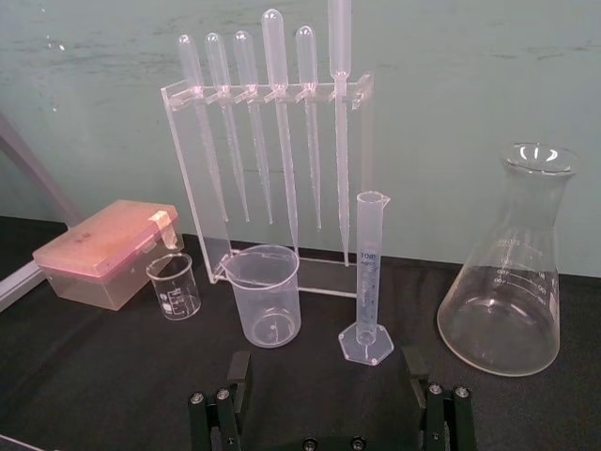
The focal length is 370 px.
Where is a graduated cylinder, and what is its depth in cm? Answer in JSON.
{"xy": [369, 272], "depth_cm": 25.2}
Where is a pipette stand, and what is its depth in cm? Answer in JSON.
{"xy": [208, 174], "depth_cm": 33.1}
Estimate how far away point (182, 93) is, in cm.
28.6
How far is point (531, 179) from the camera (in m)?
0.208
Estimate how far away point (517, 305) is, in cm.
26.0
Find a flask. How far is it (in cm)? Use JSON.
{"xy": [503, 301], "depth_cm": 26.4}
